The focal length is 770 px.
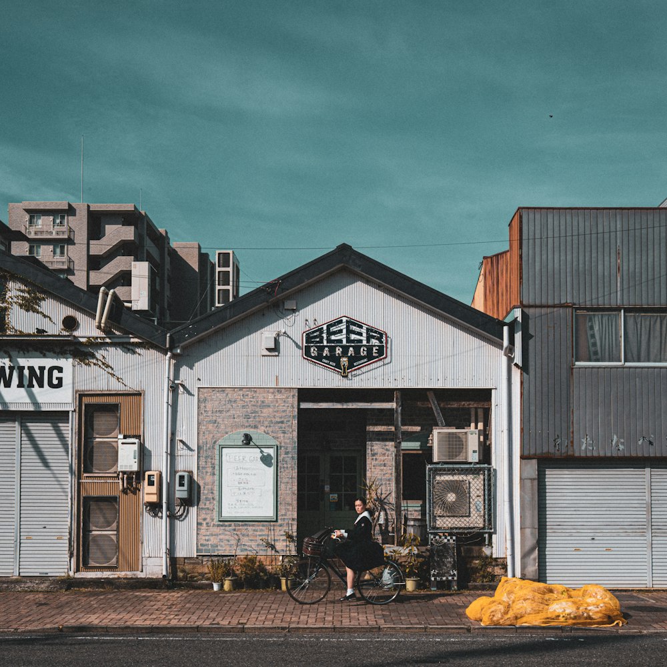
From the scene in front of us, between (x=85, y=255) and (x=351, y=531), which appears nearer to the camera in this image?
(x=351, y=531)

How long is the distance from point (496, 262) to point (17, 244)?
181ft

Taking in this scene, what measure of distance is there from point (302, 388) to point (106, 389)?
382 cm

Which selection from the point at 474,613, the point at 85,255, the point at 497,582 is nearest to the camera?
the point at 474,613

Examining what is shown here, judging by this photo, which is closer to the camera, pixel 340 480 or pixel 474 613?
pixel 474 613

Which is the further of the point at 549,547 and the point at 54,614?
the point at 549,547

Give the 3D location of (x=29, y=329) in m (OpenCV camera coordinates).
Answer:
(-5.96, -0.08, 15.03)

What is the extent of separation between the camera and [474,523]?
1478 cm

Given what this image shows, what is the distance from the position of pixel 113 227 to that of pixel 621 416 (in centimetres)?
5532

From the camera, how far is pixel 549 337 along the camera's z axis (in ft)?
48.4

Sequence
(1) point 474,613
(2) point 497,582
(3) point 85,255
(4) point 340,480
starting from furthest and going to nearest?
(3) point 85,255
(4) point 340,480
(2) point 497,582
(1) point 474,613

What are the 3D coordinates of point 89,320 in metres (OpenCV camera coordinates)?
(-4.80, -0.26, 15.09)

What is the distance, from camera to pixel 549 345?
48.4 ft

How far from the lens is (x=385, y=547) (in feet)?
48.0

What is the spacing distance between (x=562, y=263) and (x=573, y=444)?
11.4ft

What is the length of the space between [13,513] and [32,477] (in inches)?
31.5

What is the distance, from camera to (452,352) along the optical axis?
15.1 meters

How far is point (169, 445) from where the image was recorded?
48.6 ft

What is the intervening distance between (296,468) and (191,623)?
3.98 m

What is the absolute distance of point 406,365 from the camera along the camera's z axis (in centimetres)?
1505

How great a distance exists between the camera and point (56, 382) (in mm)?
14969

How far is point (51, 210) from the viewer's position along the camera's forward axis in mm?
63250

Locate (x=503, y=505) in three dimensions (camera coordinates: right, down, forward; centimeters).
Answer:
(327, 331, 1482)
